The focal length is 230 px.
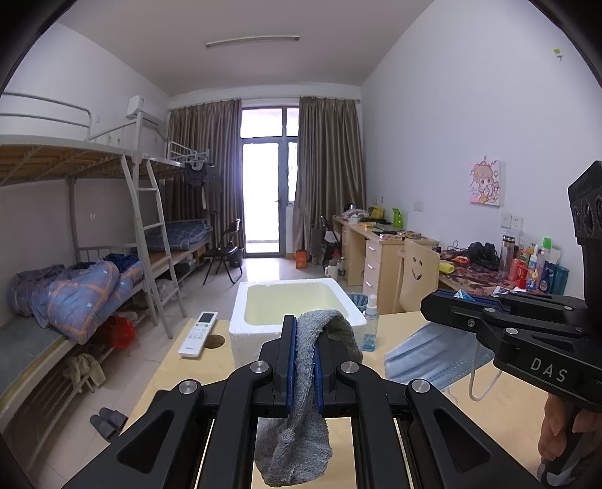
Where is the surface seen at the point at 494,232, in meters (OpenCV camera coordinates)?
(1.188, -0.179, 1.057)

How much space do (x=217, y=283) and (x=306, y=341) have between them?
282.0 cm

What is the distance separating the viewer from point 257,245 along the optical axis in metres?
3.83

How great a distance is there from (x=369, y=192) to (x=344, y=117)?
4.332 feet

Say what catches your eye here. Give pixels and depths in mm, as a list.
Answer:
- nubbly grey sock (301,425): 80 mm

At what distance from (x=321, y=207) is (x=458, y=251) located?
2.52 metres

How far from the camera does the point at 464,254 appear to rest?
3.857ft

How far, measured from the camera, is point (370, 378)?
7.2cm

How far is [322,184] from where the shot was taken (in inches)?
135.69

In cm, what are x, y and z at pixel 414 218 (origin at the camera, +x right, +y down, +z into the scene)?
(111.6, -42.8, 208.0)

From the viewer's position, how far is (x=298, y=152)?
3317 millimetres

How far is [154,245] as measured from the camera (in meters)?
2.54

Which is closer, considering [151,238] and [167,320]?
[167,320]

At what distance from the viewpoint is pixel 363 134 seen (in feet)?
10.79

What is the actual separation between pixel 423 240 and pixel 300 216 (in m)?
2.20

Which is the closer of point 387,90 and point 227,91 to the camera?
point 387,90

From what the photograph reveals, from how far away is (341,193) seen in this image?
3.50m

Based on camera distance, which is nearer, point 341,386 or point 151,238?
point 341,386
